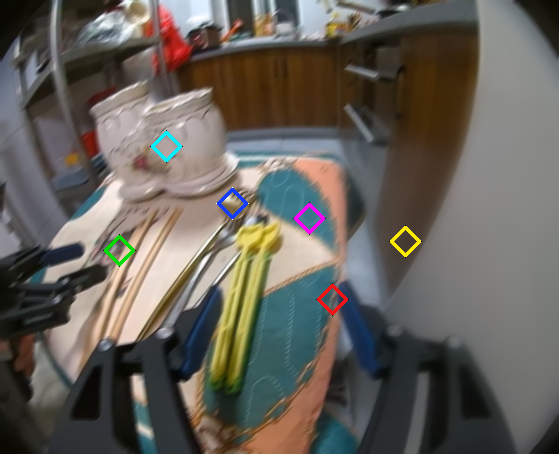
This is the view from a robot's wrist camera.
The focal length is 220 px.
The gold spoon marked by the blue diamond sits 20.3 cm from the camera.
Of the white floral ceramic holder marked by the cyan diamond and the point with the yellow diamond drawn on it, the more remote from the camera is the point with the yellow diamond drawn on it.
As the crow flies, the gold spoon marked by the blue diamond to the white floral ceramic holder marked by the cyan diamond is 9.1 cm.
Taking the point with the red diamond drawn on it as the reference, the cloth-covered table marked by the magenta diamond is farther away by 5.6 cm.
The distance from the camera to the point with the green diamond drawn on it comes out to 19.7 cm.
